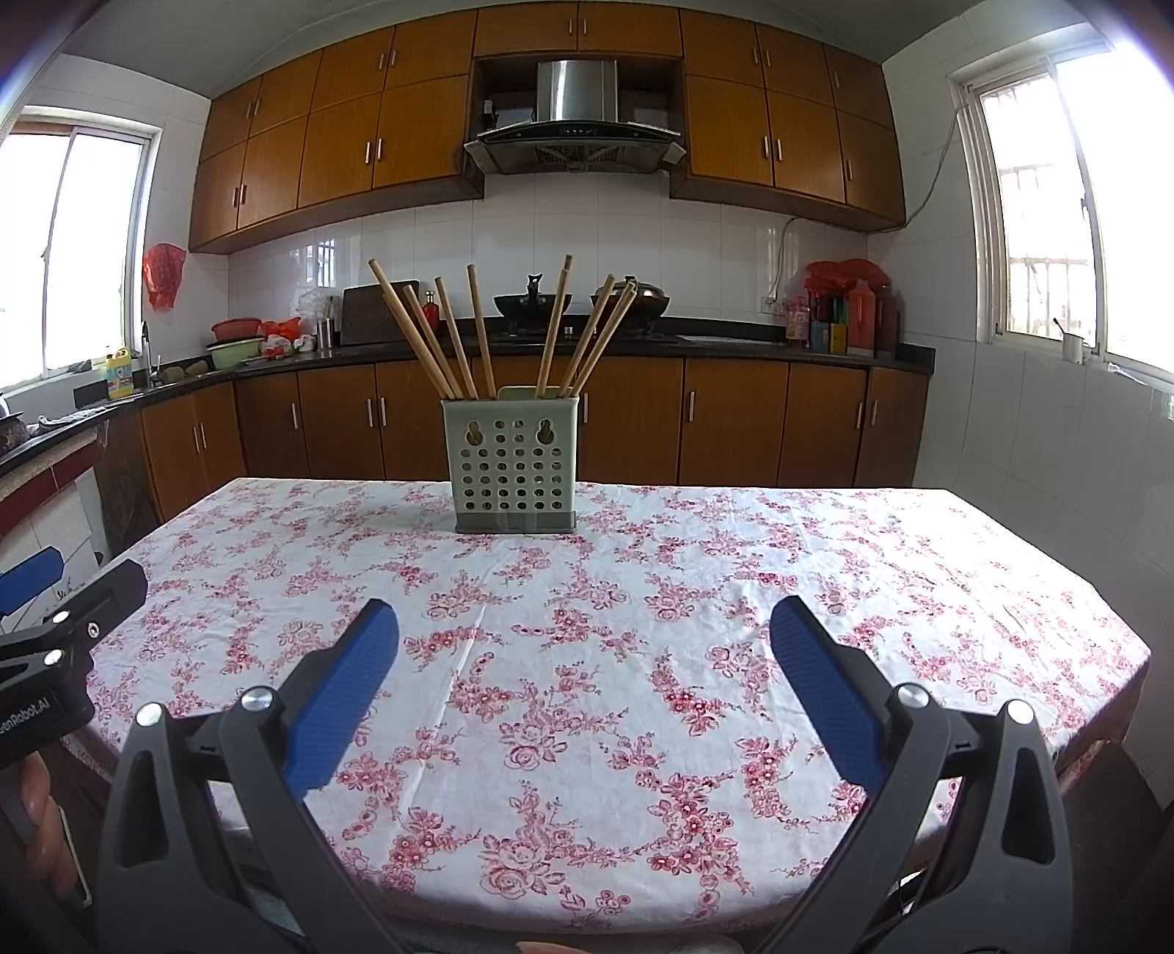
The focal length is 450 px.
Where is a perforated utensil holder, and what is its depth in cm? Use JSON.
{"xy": [511, 448], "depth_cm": 43.4}
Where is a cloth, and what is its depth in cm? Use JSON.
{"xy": [585, 743], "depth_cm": 22.1}
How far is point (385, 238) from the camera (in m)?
1.860
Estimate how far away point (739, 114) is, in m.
1.356
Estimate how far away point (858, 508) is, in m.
0.532
